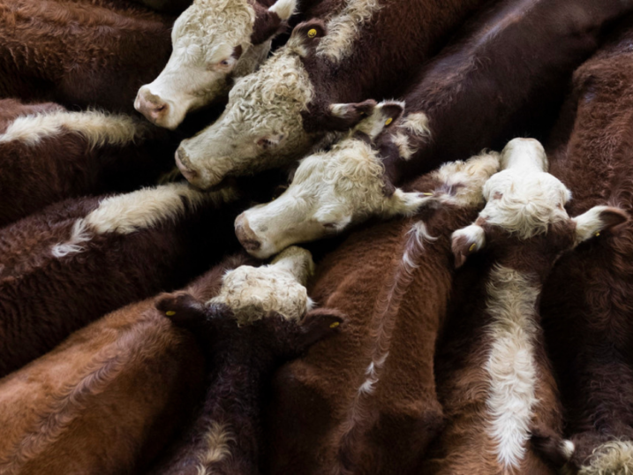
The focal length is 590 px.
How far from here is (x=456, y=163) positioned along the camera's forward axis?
8.97ft

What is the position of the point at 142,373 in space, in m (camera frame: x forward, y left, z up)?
(2.00, 0.60, -0.47)

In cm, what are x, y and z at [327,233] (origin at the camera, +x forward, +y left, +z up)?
(246, -4, 2)

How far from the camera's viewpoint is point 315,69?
2587 mm

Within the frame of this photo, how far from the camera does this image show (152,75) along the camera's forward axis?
2.78 metres

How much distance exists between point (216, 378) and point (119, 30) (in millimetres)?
1723

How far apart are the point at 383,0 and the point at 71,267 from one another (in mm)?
1890

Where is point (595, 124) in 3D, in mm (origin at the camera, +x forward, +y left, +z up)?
(2759, -1265, 516)

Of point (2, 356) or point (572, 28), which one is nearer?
point (2, 356)

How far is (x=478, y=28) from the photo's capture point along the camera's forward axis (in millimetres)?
2984

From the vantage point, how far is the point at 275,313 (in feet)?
6.90

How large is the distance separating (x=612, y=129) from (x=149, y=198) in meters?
2.06

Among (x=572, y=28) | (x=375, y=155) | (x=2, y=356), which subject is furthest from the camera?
(x=572, y=28)

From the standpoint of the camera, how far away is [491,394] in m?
2.19

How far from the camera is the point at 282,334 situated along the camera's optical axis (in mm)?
2104

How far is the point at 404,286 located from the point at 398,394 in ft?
1.30

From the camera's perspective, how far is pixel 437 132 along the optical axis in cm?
272

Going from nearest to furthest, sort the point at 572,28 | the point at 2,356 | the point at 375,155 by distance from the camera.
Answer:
the point at 2,356, the point at 375,155, the point at 572,28

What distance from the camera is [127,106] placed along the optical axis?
109 inches

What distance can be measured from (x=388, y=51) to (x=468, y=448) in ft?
6.01

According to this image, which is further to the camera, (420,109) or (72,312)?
(420,109)

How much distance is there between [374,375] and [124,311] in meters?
0.99

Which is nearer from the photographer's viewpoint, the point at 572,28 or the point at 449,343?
the point at 449,343
